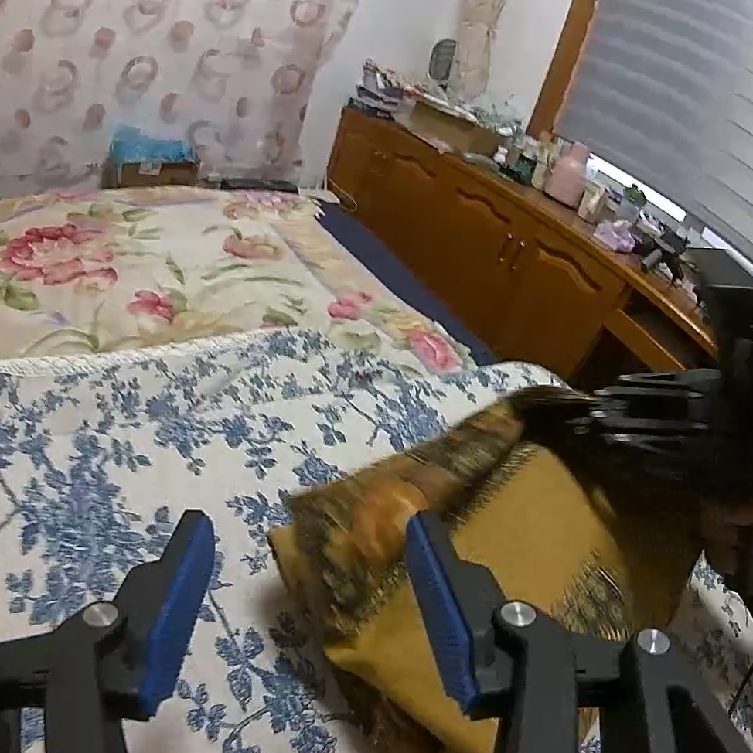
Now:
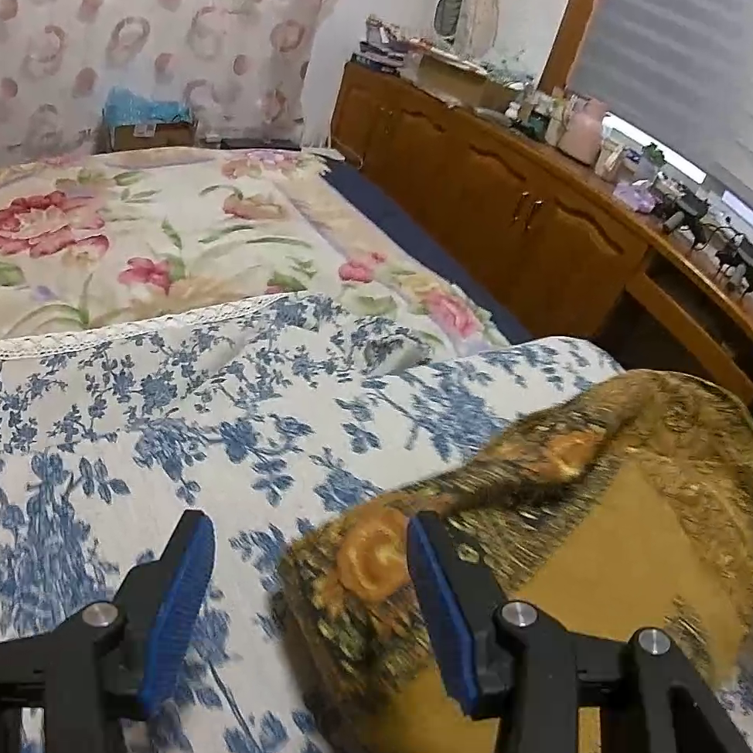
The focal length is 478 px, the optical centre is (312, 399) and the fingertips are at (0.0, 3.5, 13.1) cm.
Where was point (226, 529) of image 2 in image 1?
[223, 494]
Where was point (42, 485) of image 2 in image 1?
[82, 457]
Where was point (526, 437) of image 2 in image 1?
[460, 433]
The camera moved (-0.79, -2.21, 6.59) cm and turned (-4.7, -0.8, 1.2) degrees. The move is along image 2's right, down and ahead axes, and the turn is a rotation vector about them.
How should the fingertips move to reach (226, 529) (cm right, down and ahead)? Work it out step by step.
In image 1: (223, 494)
Lens distortion: small
Without the rotation = (223, 494) rotated by (4.7, 0.8, -1.2) degrees = (233, 455)
Shift in y = 455 − 529 = -74 px
Pixels from centre = 455 − 399 = 56 px
Depth = (focal length × move down − pixels from centre × move ahead) / shift = (478 × (-2.21) − 56 × 6.59) / (-74) = (-1056.38 − 369.04) / (-74) = -1425.42 / (-74) = 19.3 cm
Right of the camera ≈ -3.6 cm
Down from the camera ≈ 5.4 cm
From the fingertips = (right, down, depth) − fingertips = (-3.6, 5.4, 19.3) − (0.0, 3.5, 13.1) = (-3.6, 1.9, 6.2) cm
Between the fingers? no
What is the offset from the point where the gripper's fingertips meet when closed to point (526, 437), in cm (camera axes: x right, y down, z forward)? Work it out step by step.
In image 1: (460, 433)
Lens distortion: too large to triangulate
Depth ≈ 21.2 cm
Right of the camera ≈ 10.3 cm
Down from the camera ≈ 1.8 cm
From the fingertips = (right, down, depth) − fingertips = (10.3, 1.8, 21.2) − (0.0, 3.5, 13.1) = (10.3, -1.7, 8.1) cm
Between the fingers? no
